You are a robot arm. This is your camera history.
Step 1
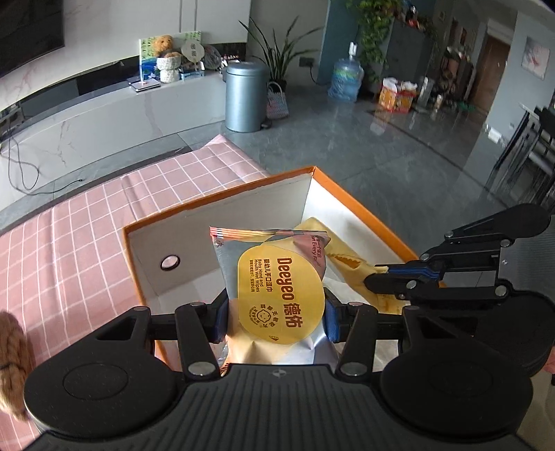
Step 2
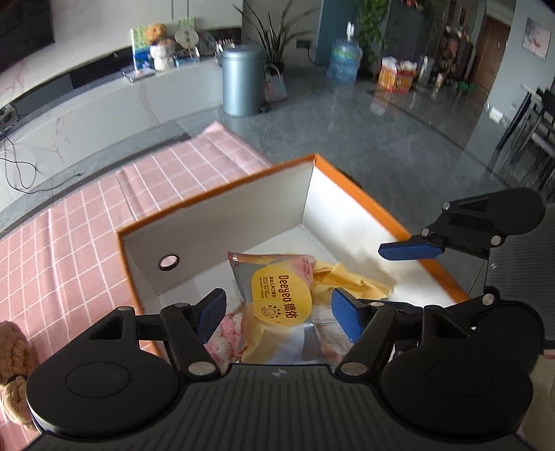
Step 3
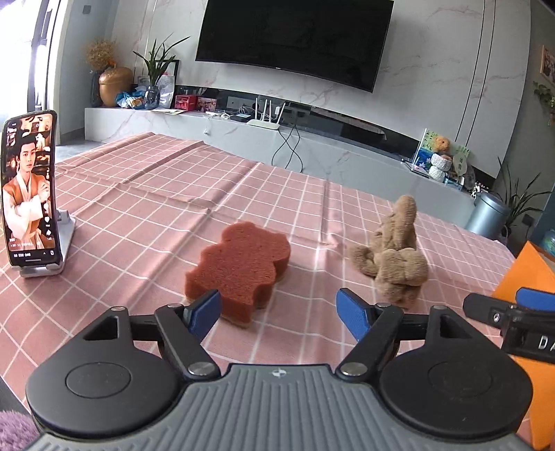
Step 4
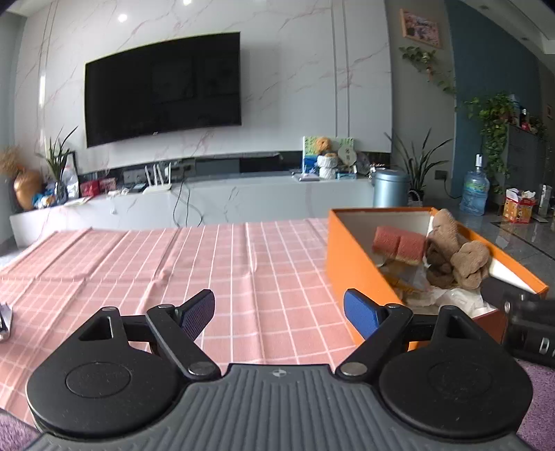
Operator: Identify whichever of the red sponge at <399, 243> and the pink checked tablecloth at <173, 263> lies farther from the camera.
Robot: the pink checked tablecloth
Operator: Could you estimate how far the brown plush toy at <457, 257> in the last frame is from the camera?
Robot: 0.30 m
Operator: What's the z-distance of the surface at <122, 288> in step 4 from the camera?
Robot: 0.40 m
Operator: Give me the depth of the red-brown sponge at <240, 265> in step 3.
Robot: 0.24 m
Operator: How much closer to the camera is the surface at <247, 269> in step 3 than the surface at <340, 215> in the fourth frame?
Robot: 0.17 m
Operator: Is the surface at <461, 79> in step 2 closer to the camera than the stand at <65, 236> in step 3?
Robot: no
